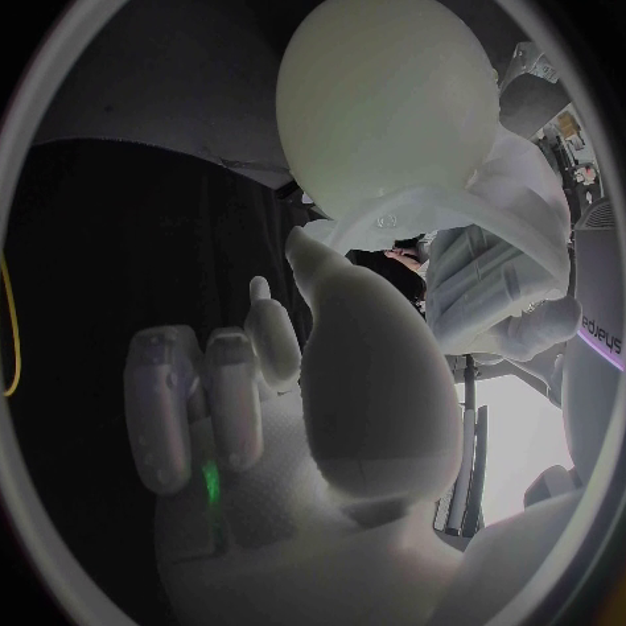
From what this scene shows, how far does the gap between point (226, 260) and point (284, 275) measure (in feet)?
1.158

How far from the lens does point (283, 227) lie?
0.878m

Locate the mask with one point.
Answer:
(392, 213)

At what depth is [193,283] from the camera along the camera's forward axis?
42.1 cm

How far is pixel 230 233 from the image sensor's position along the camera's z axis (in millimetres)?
551

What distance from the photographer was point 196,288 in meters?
0.432

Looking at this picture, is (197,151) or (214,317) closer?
(197,151)

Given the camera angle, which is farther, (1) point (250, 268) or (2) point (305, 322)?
(2) point (305, 322)

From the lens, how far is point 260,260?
0.702 m

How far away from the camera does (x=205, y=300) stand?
0.463 meters

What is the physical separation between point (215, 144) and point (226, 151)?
20 millimetres

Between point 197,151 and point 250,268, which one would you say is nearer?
point 197,151

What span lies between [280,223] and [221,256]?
42.3 cm

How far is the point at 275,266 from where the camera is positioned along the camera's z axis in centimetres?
79.3

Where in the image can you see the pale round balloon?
[386,102]

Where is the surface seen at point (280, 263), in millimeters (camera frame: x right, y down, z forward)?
(-156, -192, 838)

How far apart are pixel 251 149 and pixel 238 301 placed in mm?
447

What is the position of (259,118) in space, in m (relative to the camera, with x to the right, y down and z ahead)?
(-0.062, -0.185, 0.155)

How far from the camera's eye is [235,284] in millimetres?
577
